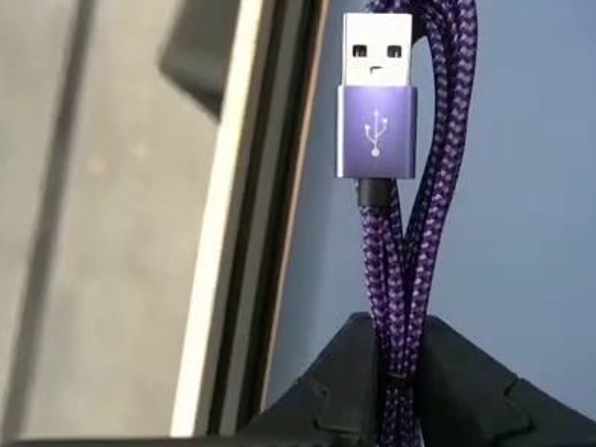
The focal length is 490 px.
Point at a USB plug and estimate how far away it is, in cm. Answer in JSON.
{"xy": [374, 93], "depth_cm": 9.4}
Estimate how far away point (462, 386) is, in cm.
7.1
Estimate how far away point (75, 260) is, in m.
1.37
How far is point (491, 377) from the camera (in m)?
0.07
